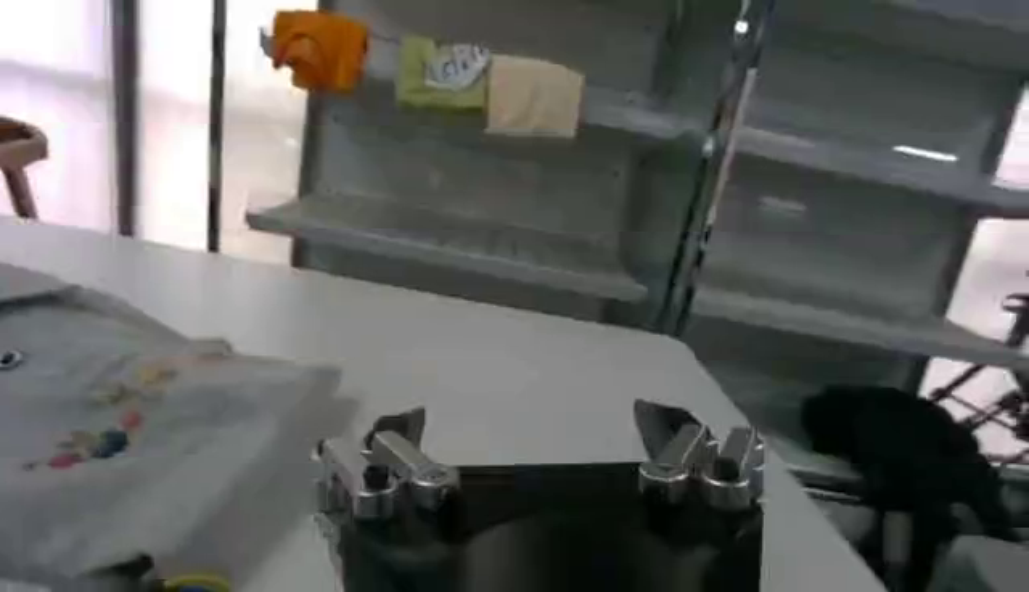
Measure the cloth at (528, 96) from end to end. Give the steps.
True size ~ 18.3 cm
Edge pixels: (489, 93), (579, 101)
Apparent size = sqrt((579 - 489)**2 + (101 - 93)**2) = 90 px
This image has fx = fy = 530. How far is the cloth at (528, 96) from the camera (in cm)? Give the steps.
Depth = focal length * true size / apparent size = 530 * 18.3 / 90 = 107.8 cm
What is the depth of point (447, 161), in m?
1.482
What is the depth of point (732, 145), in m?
1.002
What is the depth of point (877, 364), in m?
1.587
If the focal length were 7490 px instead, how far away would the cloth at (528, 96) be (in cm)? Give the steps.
Depth = focal length * true size / apparent size = 7490 * 18.3 / 90 = 1523.0 cm
